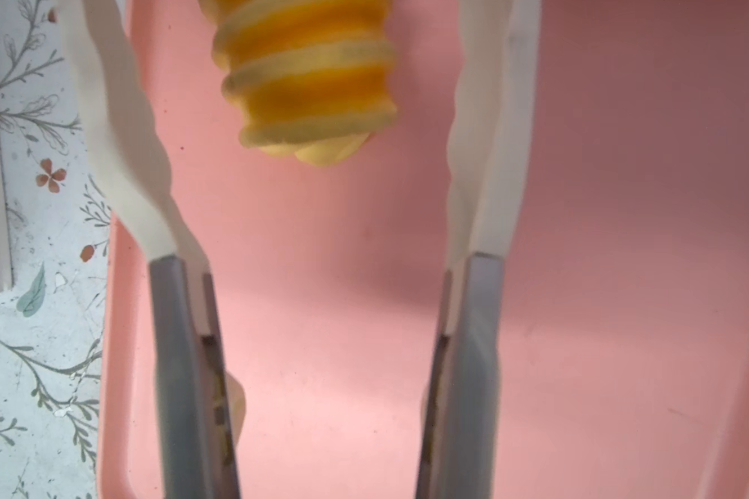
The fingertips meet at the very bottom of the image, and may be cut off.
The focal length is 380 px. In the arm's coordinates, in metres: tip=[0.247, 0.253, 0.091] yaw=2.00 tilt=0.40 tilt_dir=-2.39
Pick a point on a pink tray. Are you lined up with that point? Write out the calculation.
Pink tray: pixel (703, 105)
Spot straight below the gripper: (343, 364)
Error right in the picture ≈ 0.135 m
Error up in the picture ≈ 0.099 m
Picture right, in the arm's axes = (cos(yaw), sin(yaw)) = (cos(2.00), sin(2.00)) = (-0.416, 0.909)
Picture up, in the arm's axes = (-sin(yaw), cos(yaw)) = (-0.909, -0.416)
Move = error right × picture right + error up × picture up = 0.135 × (-0.416, 0.909) + 0.099 × (-0.909, -0.416) = (-0.146, 0.082) m
Goal = tip + move = (0.247, 0.253) + (-0.146, 0.082) = (0.101, 0.335) m
Length of the move = √((-0.146)² + 0.082²) = 0.167 m
Lined up (within 0.02 m)? 0.167 ≥ 0.02, so no
